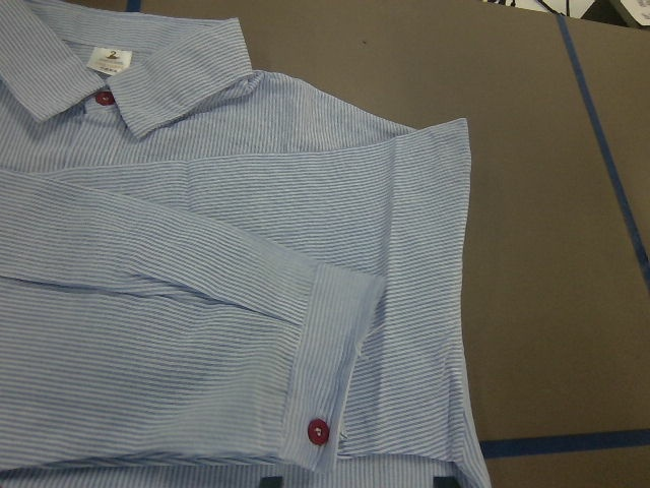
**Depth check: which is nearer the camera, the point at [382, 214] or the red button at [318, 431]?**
The red button at [318, 431]

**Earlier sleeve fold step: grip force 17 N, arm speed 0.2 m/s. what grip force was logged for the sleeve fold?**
The logged grip force was 17 N.

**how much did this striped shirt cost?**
I can't tell the shirt's price from the photo.

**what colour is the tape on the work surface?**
The tape is blue.

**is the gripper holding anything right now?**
Nothing visibly held.

